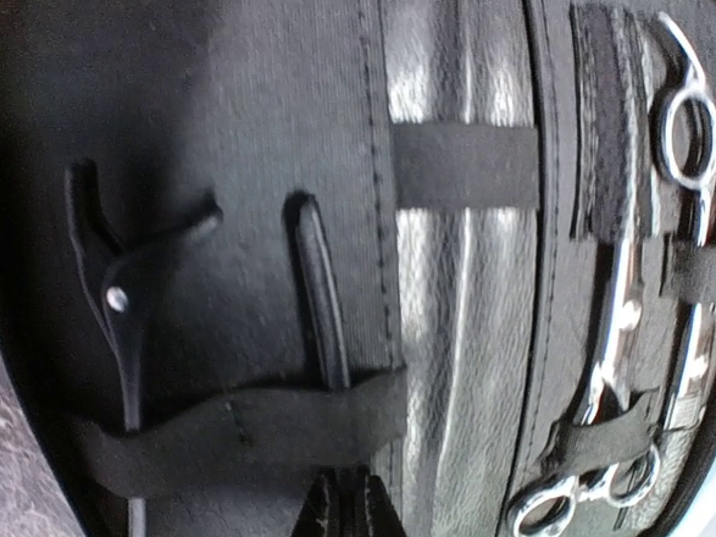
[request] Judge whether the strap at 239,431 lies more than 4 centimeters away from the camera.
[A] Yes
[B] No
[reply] [A] Yes
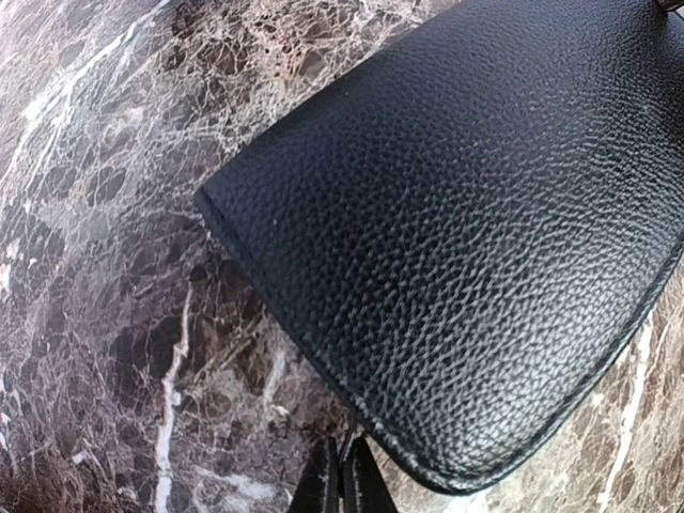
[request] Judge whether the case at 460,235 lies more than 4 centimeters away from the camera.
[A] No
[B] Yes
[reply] [B] Yes
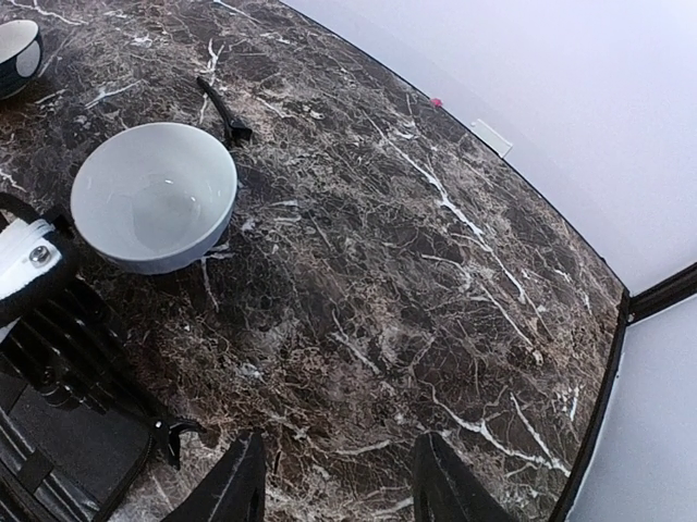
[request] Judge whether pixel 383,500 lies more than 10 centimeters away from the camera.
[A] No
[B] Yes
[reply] [B] Yes
